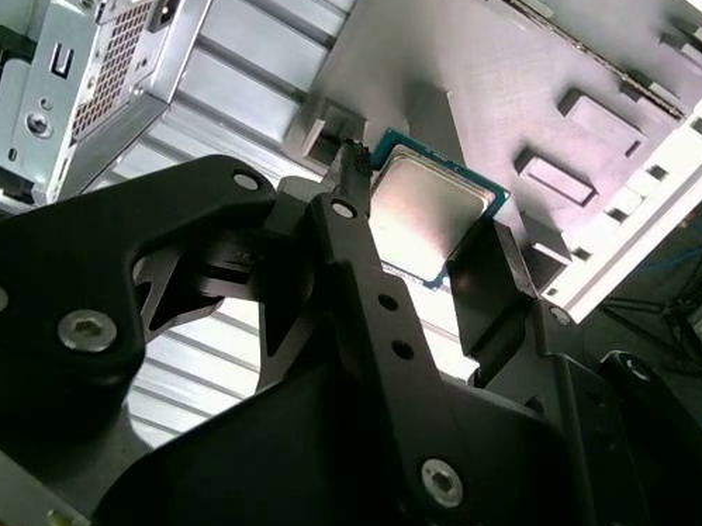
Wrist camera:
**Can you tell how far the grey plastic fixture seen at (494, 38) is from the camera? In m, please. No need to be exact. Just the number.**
0.33

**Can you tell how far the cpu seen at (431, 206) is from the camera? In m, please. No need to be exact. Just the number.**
0.15

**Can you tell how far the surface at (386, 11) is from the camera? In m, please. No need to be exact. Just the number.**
0.32

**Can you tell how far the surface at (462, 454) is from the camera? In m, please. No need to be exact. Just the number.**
0.07

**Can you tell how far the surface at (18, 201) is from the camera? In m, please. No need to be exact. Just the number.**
0.22

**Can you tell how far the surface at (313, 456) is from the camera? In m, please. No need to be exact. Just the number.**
0.07

